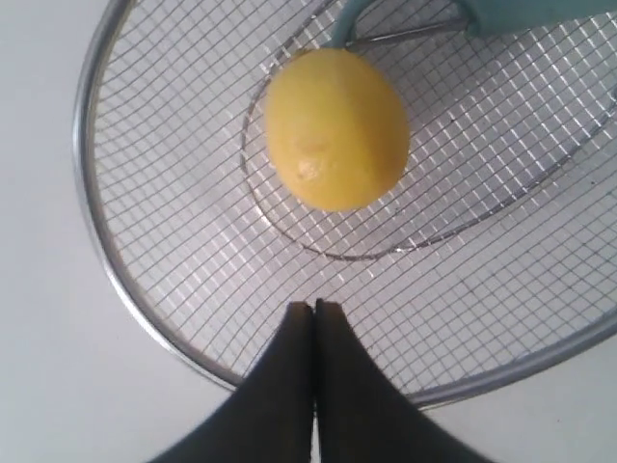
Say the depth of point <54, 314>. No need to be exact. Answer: 9 inches
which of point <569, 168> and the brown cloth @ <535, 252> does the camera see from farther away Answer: This image doesn't seem to have a brown cloth in it.
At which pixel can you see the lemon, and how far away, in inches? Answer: <337, 128>, 6 inches
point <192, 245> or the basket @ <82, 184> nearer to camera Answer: the basket @ <82, 184>
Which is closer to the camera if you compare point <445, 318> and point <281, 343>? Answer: point <281, 343>
